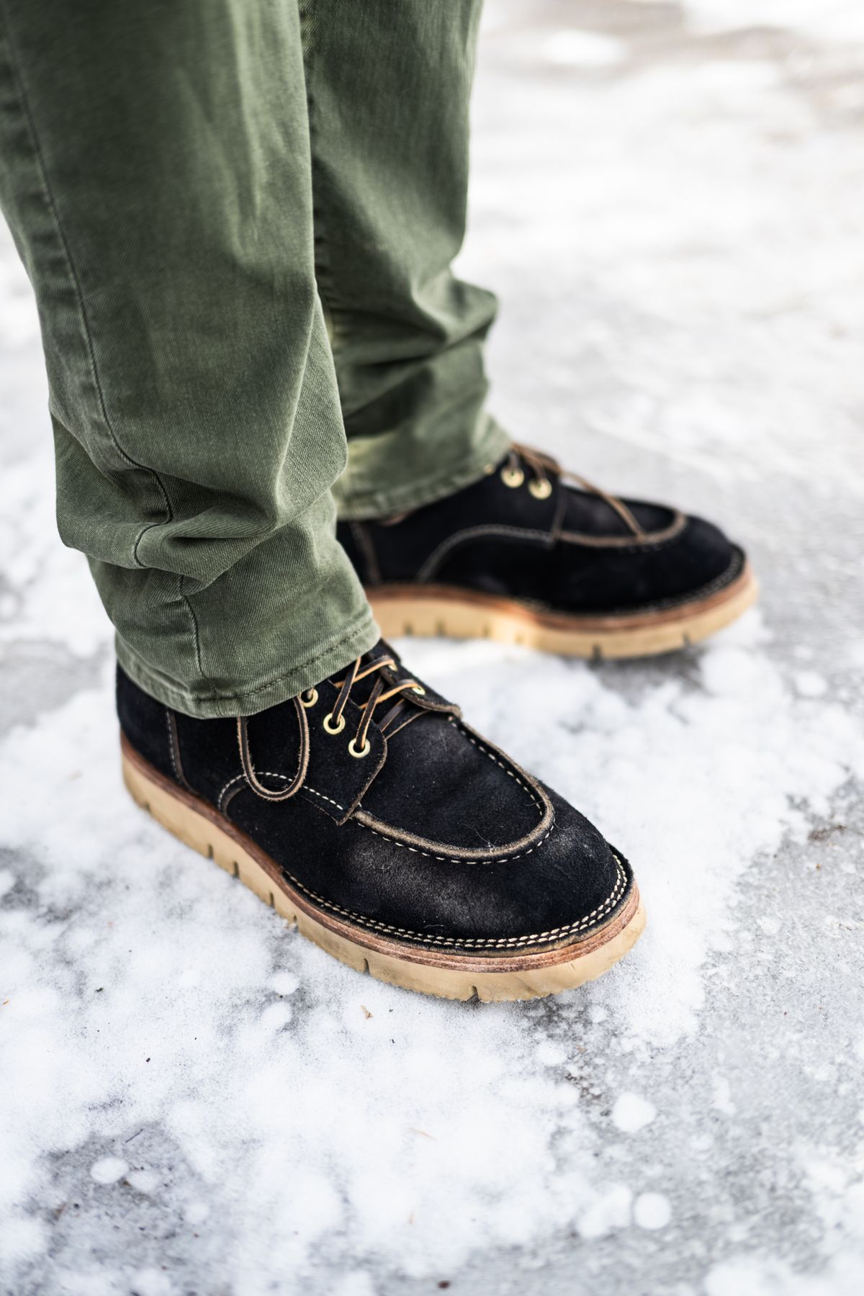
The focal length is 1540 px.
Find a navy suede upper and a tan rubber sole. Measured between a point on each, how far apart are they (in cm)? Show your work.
Navy suede upper: pixel (397, 821), depth ≈ 69.7 cm
Tan rubber sole: pixel (381, 947), depth ≈ 69.4 cm
Difference across the image ≈ 5.7 cm
Depth difference = 69.7 - 69.4 = 0.3 cm
Distance = √(difference across the image² + depth difference²) = √(5.7² + 0.3²) = 5.7 cm
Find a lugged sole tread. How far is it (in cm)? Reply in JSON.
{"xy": [557, 628], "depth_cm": 88.2}
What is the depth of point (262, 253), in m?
0.597
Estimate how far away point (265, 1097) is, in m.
0.660
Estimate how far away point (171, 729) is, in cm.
74.2
